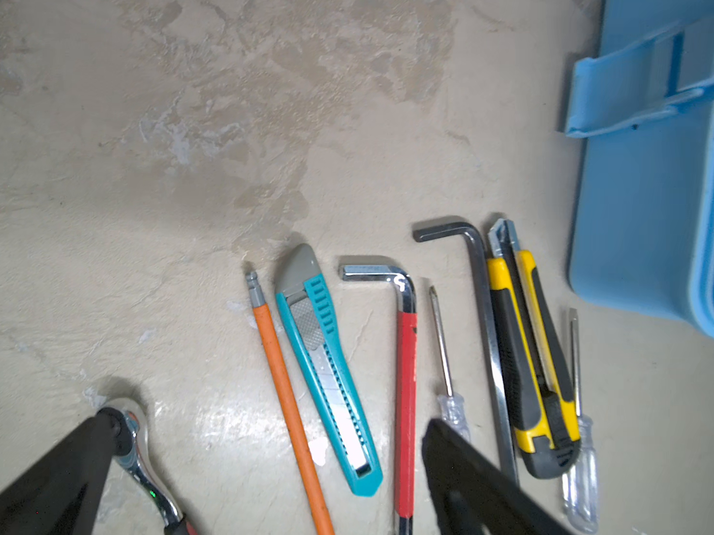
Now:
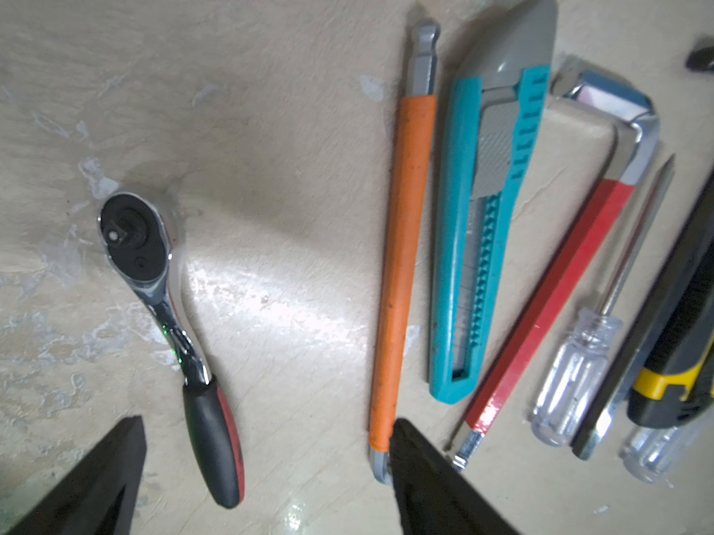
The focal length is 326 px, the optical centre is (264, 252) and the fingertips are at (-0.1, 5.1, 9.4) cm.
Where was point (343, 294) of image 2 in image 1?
[260, 429]
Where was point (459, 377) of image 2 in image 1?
[365, 471]
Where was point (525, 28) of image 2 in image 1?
[296, 263]
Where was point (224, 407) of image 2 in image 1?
out of view
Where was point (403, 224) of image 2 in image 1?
[277, 375]
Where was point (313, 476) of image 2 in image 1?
out of view
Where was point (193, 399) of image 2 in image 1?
out of view
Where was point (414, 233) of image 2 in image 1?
[286, 378]
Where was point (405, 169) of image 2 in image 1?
[266, 343]
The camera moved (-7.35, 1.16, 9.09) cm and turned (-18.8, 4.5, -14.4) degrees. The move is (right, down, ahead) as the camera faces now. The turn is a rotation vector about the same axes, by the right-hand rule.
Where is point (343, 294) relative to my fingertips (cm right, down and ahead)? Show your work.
In image 1: (260, 429)
Lens distortion: small
Without the rotation = (260, 429) rotated by (18.8, -4.5, 14.4) degrees = (209, 301)
Disparity in x = 209 − 343 = -134 px
Pixels from centre = 209 − 264 = -55 px
Depth = (focal length × move right − pixels from centre × move ahead) ÷ disparity = (326 × (-7.35) − (-55) × 9.09) ÷ (-134) = (-2396.1 − (-499.95)) ÷ (-134) = -1896.15 ÷ (-134) = 14.2 cm
Right of the camera = (x − centre x) × depth ÷ focal length = (343 − 264) × 14.2 ÷ 326 = 3.4 cm
Down from the camera = (y − centre y) × depth ÷ focal length = (294 − 252) × 14.2 ÷ 326 = 1.8 cm
From the fingertips = (right, down, depth) − fingertips = (3.4, 1.8, 14.2) − (-0.1, 5.1, 9.4) = (3.5, -3.3, 4.8) cm
Between the fingers? no
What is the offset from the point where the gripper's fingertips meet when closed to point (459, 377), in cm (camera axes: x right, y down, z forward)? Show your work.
In image 1: (365, 471)
Lens distortion: small
Without the rotation = (365, 471) rotated by (18.8, -4.5, 14.4) degrees = (289, 350)
Disparity in x = 289 − 459 = -170 px
Pixels from centre = 289 − 264 = 25 px
Depth = (focal length × move right − pixels from centre × move ahead) ÷ disparity = (326 × (-7.35) − 25 × 9.09) ÷ (-170) = (-2396.1 − 227.25) ÷ (-170) = -2623.35 ÷ (-170) = 15.4 cm
Right of the camera ≈ 9.3 cm
Down from the camera ≈ 5.6 cm
From the fingertips = (right, down, depth) − fingertips = (9.3, 5.6, 15.4) − (-0.1, 5.1, 9.4) = (9.4, 0.5, 6.0) cm
Between the fingers? no
